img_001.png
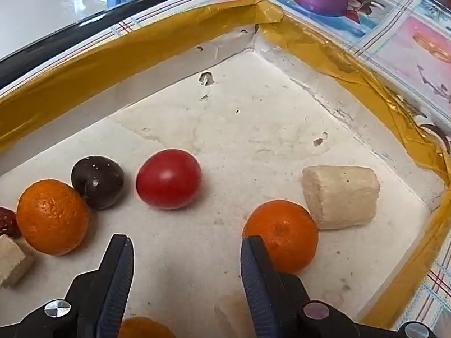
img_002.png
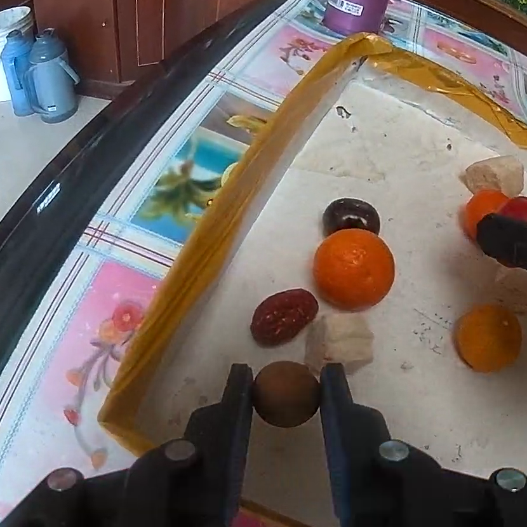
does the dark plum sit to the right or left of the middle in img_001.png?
left

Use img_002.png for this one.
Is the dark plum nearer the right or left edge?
right

